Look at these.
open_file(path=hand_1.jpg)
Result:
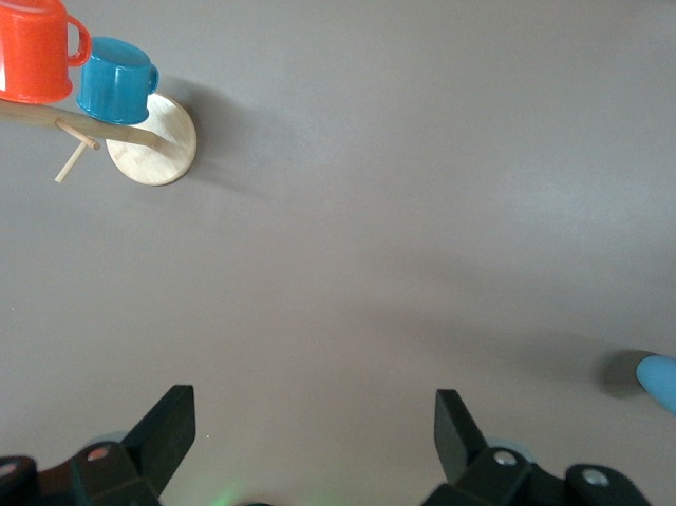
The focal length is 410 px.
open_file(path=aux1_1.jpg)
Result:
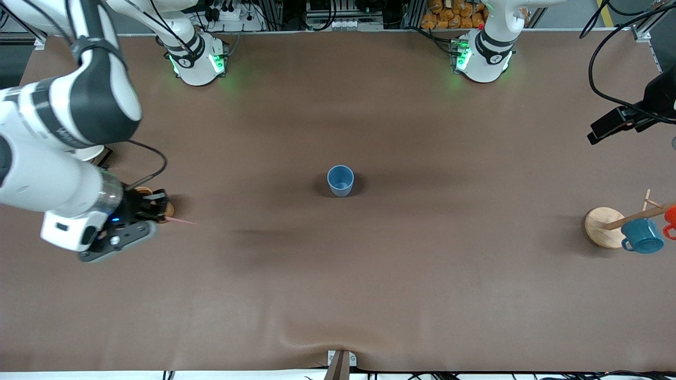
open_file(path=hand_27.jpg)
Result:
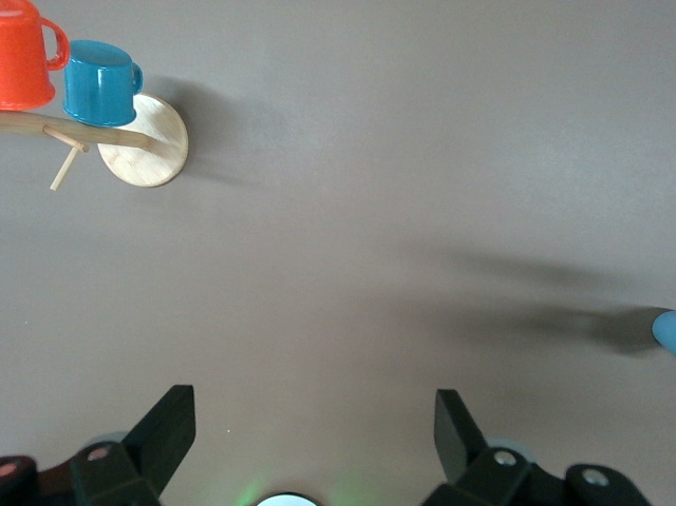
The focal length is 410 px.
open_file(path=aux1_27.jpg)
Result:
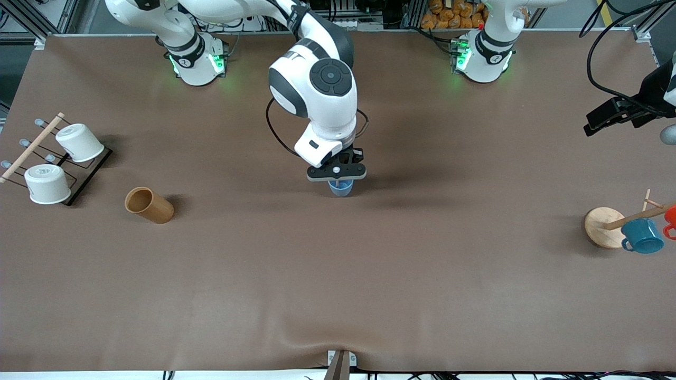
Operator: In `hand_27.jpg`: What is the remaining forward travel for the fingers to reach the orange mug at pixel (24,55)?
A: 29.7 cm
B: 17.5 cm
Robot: B
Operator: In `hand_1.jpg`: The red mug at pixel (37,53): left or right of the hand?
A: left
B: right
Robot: A
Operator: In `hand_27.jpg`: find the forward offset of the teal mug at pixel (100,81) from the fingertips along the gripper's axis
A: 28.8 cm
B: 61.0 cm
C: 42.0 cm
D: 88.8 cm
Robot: A
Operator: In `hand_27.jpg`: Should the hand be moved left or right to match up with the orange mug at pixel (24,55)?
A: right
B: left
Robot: B
